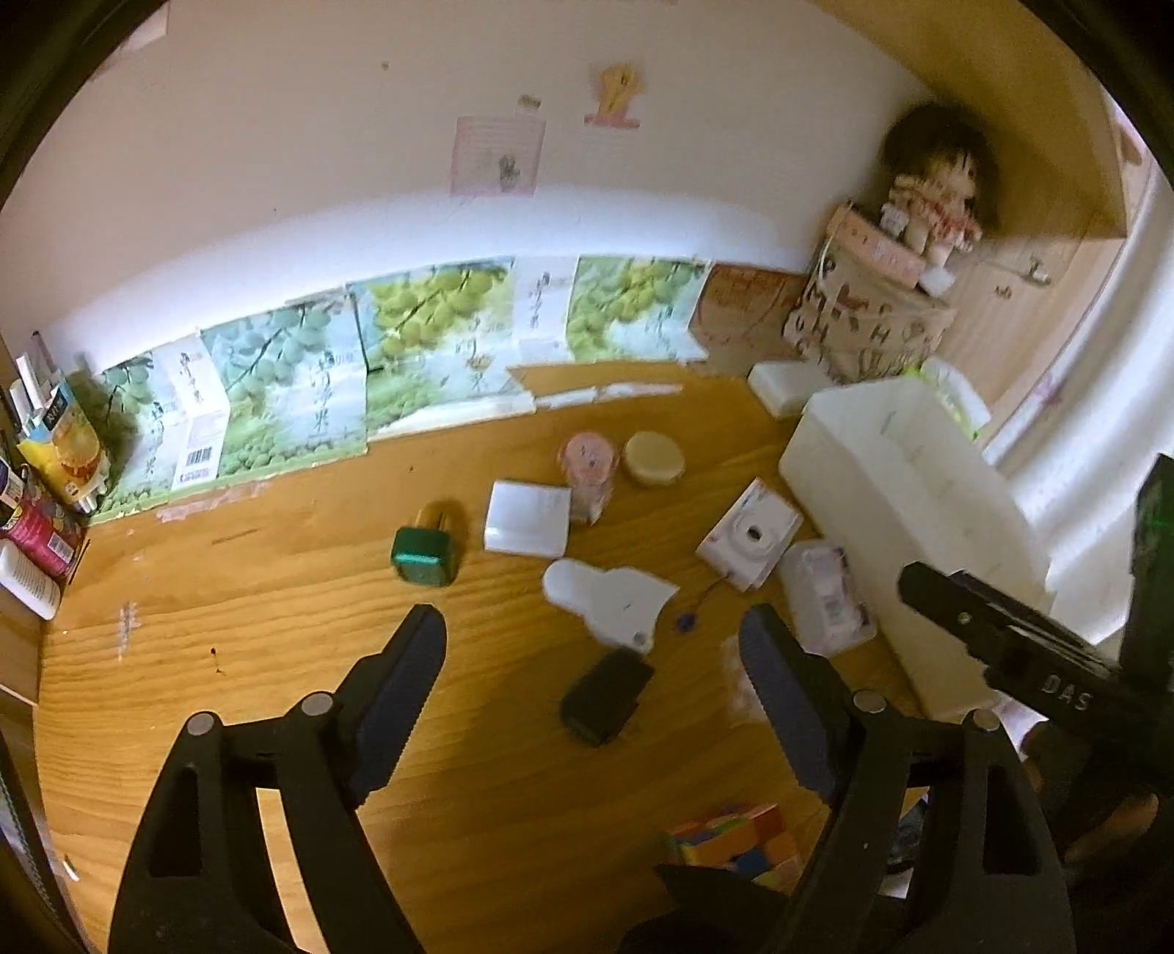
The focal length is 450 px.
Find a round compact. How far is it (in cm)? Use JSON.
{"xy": [654, 459], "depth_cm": 36.6}
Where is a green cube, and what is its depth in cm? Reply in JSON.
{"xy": [422, 551], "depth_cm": 26.2}
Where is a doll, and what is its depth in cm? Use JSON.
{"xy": [927, 213], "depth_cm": 32.7}
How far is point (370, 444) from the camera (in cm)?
34.8
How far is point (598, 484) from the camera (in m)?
0.339
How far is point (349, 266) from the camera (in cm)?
30.5
